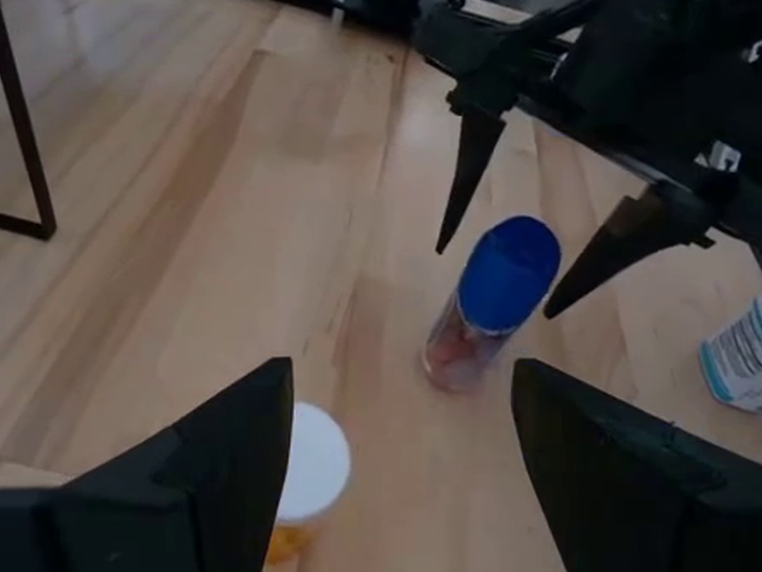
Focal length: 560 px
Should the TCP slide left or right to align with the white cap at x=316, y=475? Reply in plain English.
To bring the tool in line with the white cap at x=316, y=475, nudge it left.
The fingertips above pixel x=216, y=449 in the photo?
Yes.
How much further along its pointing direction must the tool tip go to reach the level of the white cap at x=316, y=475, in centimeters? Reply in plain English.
The white cap at x=316, y=475 lies ahead of the gripper tips, along the gripper axis, by 6.5 cm.
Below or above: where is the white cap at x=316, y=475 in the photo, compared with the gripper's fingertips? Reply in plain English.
In the photo, the white cap at x=316, y=475 is below the gripper's fingertips.
